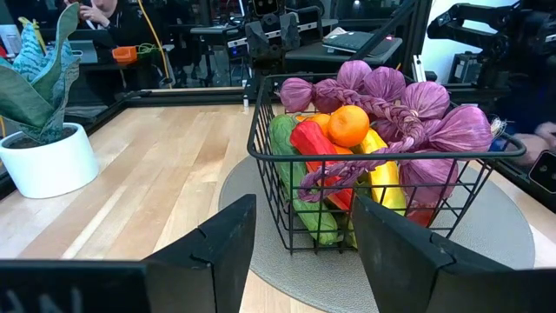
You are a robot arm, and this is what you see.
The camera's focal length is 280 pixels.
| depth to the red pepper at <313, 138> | 280 mm |
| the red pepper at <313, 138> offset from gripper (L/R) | Right 22 mm |
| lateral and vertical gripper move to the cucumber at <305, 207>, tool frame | Right 13 mm, down 80 mm |
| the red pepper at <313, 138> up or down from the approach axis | Down |
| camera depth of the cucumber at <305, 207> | 269 mm |
